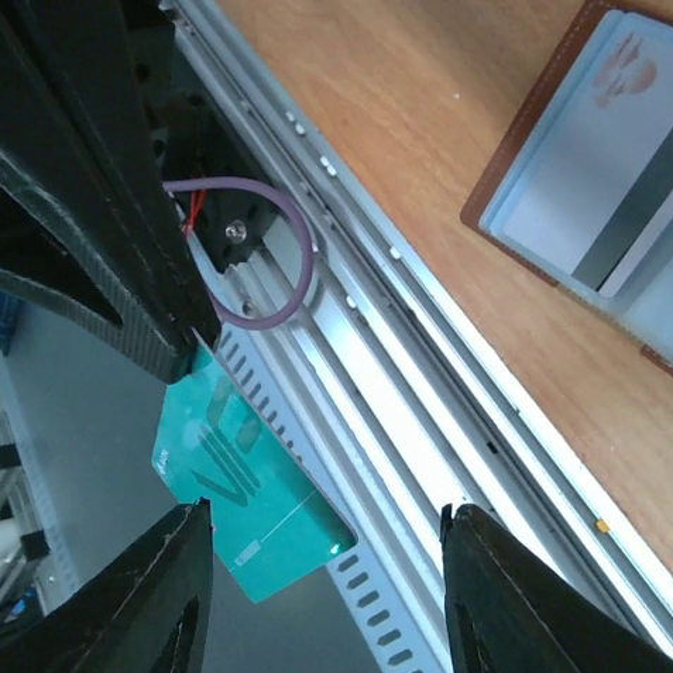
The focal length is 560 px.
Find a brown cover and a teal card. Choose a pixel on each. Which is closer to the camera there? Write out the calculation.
Brown cover: pixel (583, 28), depth ~ 22.2 cm
Teal card: pixel (278, 529), depth ~ 12.2 cm
Depths: 12.2 < 22.2
Closer: teal card
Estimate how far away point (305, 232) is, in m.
0.323
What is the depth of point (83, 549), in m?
0.548
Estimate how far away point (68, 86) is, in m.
0.106
